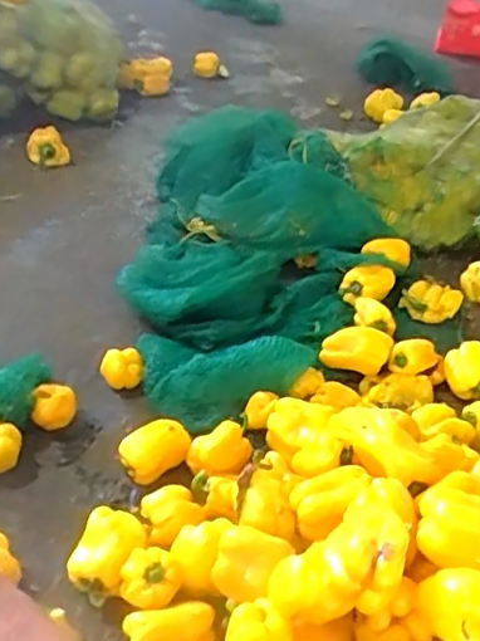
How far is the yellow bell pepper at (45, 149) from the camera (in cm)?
164.6
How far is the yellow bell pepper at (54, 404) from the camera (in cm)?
101.1
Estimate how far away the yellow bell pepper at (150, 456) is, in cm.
96.8
